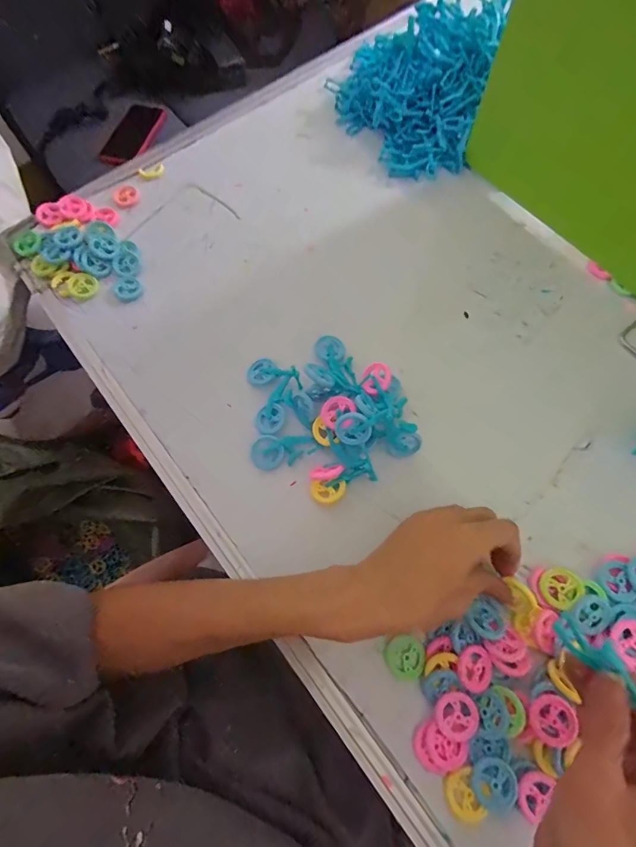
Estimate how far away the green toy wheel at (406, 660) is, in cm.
30.1
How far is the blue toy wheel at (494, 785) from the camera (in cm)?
27.2
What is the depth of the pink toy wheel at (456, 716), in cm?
28.2
